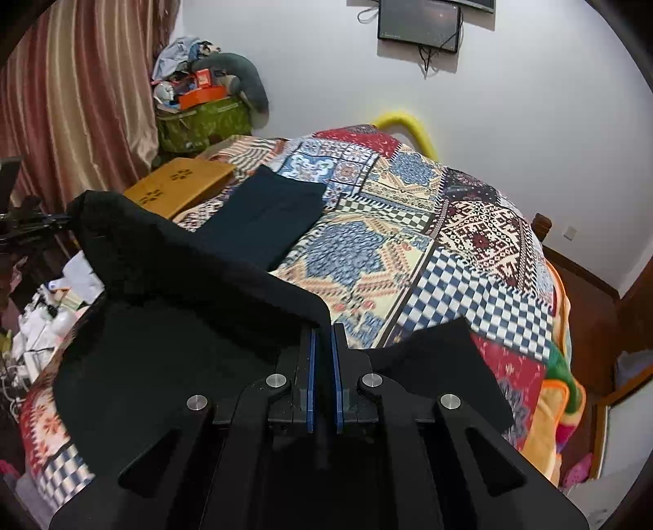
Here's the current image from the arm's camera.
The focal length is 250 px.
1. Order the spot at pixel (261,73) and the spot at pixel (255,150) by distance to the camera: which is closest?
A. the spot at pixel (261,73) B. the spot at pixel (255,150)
B.
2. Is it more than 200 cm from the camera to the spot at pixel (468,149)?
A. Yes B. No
B.
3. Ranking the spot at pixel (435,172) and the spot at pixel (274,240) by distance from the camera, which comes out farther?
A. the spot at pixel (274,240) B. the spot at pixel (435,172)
B.
